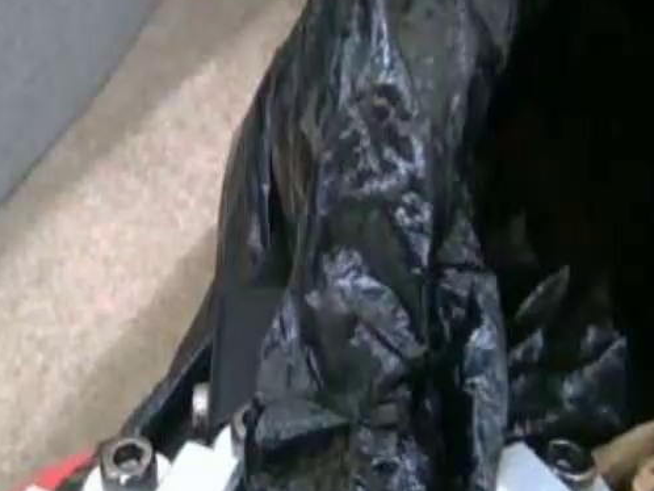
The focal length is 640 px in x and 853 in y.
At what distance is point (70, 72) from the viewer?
0.510 meters

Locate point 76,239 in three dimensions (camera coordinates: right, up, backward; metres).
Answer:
(-0.188, 0.004, -0.461)

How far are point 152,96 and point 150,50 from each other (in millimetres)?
57

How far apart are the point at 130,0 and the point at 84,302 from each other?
0.251 meters

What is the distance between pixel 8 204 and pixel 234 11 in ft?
0.963

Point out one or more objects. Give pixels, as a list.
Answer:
- bag (377, 347)

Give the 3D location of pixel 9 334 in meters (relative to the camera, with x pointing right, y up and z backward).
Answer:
(-0.213, -0.044, -0.406)

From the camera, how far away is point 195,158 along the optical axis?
1.745 feet

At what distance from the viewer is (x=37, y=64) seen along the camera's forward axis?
470mm

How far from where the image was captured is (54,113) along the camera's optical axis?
50.3 cm

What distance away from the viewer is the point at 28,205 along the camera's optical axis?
0.473 meters

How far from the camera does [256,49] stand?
63.3cm

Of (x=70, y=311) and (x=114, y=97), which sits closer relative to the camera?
(x=70, y=311)

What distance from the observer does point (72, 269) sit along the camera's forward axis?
1.459 feet

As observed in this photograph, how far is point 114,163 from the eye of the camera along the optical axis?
1.684 feet

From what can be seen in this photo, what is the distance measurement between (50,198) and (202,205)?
0.391 ft
